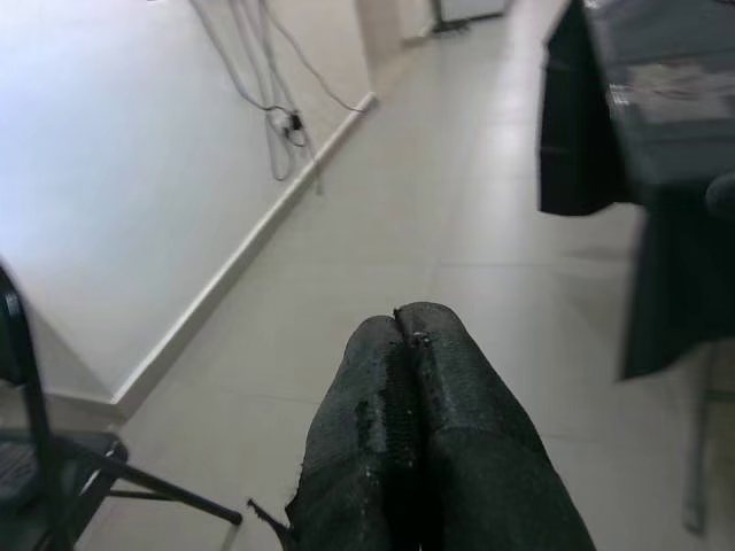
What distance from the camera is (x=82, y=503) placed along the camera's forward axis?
614 mm

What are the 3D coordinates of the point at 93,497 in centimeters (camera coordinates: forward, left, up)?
(63.2, 37.7, -30.6)

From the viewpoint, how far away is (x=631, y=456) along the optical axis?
0.872 m

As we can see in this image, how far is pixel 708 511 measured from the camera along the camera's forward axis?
799 millimetres

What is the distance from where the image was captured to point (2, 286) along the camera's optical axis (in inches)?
21.26

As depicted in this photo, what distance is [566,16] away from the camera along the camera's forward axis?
923 mm

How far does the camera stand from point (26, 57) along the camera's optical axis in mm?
951

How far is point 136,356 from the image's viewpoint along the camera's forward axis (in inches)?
48.20

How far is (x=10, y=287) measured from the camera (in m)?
0.547

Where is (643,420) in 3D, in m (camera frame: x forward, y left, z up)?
(0.911, -0.532, -0.290)

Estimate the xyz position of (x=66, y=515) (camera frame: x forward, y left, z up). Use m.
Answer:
(0.582, 0.381, -0.304)

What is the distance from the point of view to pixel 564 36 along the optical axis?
949mm

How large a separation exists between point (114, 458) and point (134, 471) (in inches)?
2.12

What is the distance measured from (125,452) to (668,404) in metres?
0.989
